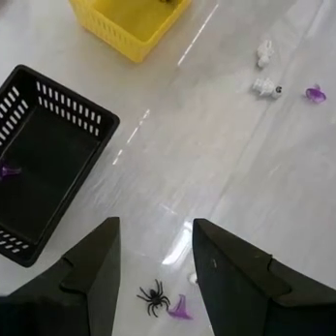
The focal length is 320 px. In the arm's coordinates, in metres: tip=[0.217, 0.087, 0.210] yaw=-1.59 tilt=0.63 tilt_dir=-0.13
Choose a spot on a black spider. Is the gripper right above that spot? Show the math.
Black spider: pixel (155, 294)
Where the gripper would land: (123, 254)
Offset right in the picture ≈ 0.031 m
Offset up in the picture ≈ -0.038 m
Picture right, in the arm's axes = (cos(yaw), sin(yaw)) = (cos(-1.59), sin(-1.59)) = (-0.019, -1.000)
Picture up, in the arm's axes = (-sin(yaw), cos(yaw)) = (1.000, -0.019)
Move = offset right * picture right + offset up * picture up = 0.031 * (-0.019, -1.000) + (-0.038) * (1.000, -0.019) = (-0.039, -0.030) m
New position = tip + move = (0.217, 0.087) + (-0.039, -0.030) = (0.178, 0.057) m
Distance to move = sqrt((-0.039)^2 + (-0.030)^2) = 0.049 m
Lined up (within 0.02 m)? 0.049 >= 0.02, so no
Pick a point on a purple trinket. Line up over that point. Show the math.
Purple trinket: pixel (182, 309)
Where the gripper would land: (123, 254)
Offset right in the picture ≈ 0.058 m
Offset up in the picture ≈ -0.053 m
Picture right, in the arm's axes = (cos(yaw), sin(yaw)) = (cos(-1.59), sin(-1.59)) = (-0.019, -1.000)
Picture up, in the arm's axes = (-sin(yaw), cos(yaw)) = (1.000, -0.019)
Move = offset right * picture right + offset up * picture up = 0.058 * (-0.019, -1.000) + (-0.053) * (1.000, -0.019) = (-0.054, -0.057) m
New position = tip + move = (0.217, 0.087) + (-0.054, -0.057) = (0.163, 0.030) m
Distance to move = sqrt((-0.054)^2 + (-0.057)^2) = 0.079 m
Lined up already (within 0.02 m)? 0.079 >= 0.02, so no
